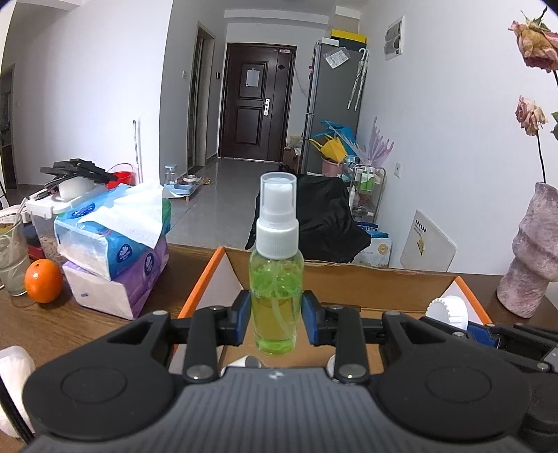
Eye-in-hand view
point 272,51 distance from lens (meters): 3.62
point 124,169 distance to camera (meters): 2.37
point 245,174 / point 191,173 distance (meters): 0.77
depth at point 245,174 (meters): 3.65
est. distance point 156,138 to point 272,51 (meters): 2.76
